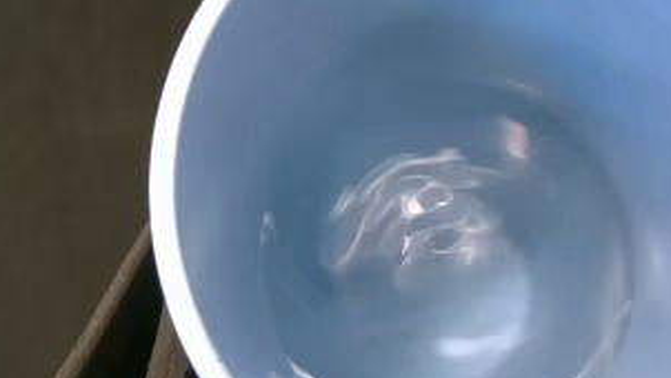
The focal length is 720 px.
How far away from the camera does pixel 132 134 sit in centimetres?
24.1

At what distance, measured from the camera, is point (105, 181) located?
0.768 ft

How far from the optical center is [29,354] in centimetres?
21.2

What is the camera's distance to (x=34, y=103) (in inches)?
9.80

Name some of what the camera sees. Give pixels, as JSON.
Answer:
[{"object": "light blue cup", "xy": [492, 192]}]

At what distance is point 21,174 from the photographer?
238 mm

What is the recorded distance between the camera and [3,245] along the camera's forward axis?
228 millimetres

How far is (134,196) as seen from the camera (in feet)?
0.76

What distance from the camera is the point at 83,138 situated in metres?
0.24
